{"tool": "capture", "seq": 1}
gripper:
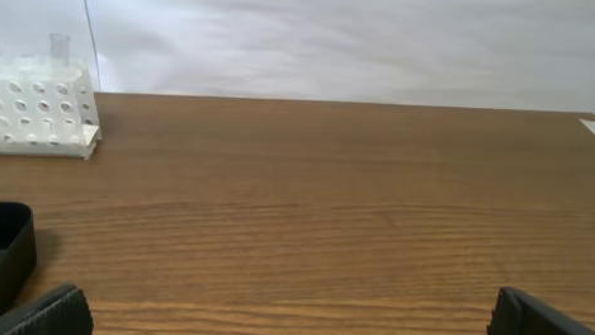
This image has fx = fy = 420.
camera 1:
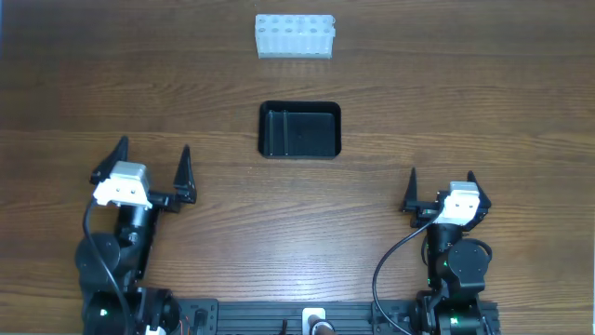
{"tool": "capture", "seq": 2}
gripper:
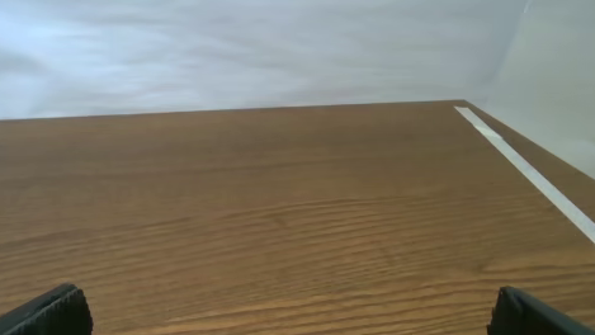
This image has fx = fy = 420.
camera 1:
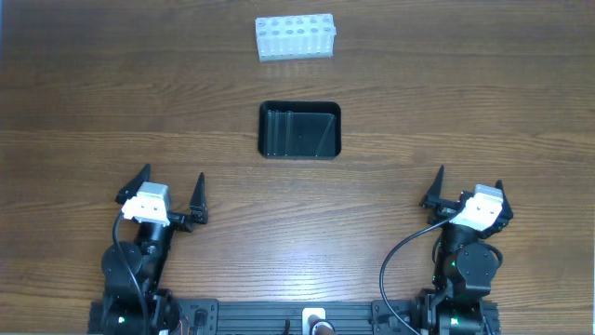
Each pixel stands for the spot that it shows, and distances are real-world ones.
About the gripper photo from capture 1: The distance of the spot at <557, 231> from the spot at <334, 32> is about 37.0 cm.
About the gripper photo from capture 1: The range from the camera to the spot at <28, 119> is 41.6 cm.
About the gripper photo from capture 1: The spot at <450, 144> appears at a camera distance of 54.9 cm.
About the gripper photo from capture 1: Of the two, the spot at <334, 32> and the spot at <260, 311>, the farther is the spot at <334, 32>.
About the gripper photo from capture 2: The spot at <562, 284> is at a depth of 36.4 cm.
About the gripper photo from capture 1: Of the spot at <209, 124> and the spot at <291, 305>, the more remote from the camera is the spot at <209, 124>.
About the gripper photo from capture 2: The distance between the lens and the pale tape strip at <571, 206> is 48.5 cm.
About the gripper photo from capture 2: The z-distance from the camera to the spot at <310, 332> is 29.7 cm.
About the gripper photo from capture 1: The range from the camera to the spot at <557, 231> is 40.8 cm.
